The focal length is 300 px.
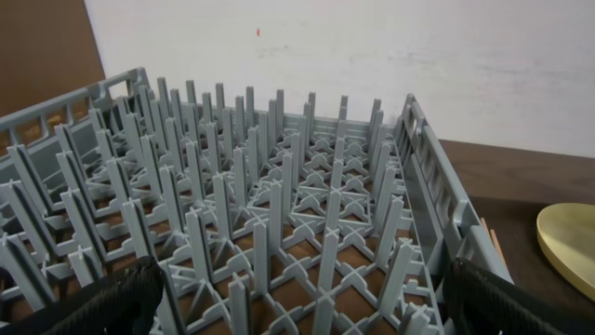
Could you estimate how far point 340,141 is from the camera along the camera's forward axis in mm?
498

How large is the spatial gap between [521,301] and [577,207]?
0.438 m

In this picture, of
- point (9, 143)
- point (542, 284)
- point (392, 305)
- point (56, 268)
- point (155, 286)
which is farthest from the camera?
point (9, 143)

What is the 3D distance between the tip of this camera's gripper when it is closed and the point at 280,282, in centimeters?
19.4

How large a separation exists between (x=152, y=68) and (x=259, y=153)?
1.195ft

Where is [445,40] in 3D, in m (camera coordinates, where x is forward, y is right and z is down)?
(0.507, 0.247, -0.216)

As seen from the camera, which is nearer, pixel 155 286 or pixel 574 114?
pixel 155 286

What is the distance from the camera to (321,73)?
57.1 cm

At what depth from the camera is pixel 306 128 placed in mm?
502

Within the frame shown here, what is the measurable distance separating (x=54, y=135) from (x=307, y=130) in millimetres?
353

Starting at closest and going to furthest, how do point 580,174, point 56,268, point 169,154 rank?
point 56,268 → point 169,154 → point 580,174

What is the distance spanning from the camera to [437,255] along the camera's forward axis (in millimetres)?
284

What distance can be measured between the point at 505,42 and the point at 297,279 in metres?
0.508

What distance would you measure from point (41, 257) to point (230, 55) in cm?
44.1

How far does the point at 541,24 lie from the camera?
1.551 ft

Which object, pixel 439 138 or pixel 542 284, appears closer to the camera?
pixel 542 284

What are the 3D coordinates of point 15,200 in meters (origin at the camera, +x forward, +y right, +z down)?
(0.259, -0.247, 0.028)

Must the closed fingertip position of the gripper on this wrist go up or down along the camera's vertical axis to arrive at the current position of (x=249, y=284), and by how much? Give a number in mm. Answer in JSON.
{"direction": "down", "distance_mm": 72}

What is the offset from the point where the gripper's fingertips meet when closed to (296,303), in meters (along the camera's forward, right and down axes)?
(0.167, -0.002, 0.084)

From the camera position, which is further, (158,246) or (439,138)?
(439,138)

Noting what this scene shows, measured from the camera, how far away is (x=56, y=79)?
54.4cm

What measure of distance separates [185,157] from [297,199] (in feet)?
0.624

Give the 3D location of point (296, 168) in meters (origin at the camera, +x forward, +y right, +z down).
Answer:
(0.392, -0.005, 0.001)

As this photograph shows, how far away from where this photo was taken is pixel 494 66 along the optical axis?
1.686 feet

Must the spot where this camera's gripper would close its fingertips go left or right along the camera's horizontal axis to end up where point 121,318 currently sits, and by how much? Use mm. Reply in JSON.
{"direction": "left", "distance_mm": 46}

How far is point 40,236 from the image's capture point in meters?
0.275

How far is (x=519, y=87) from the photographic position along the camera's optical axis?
52.3cm
